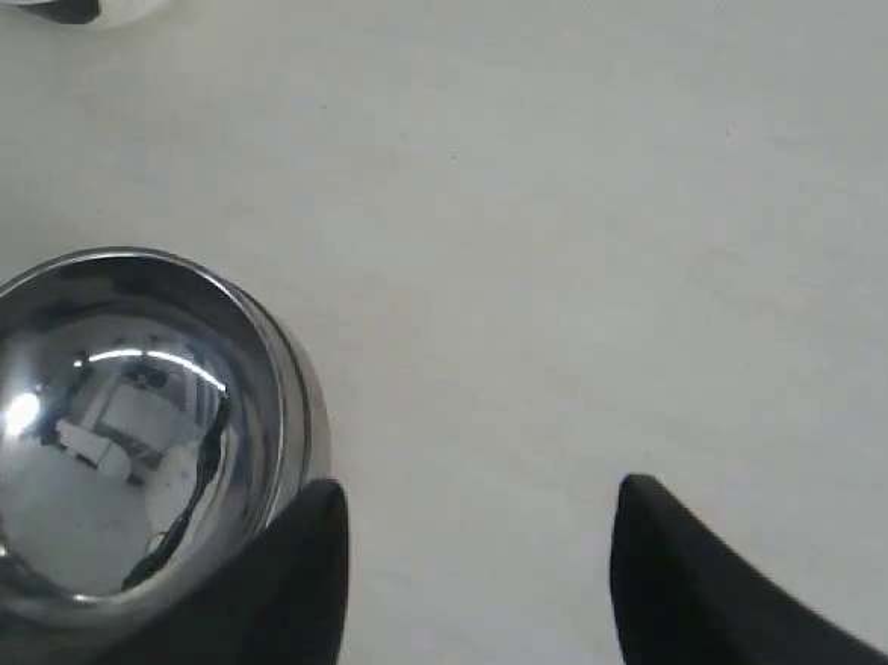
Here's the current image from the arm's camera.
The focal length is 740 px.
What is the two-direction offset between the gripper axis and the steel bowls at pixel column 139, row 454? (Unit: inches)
left: 4.8; down: 2.5
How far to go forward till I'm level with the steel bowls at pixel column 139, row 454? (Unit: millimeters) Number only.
137
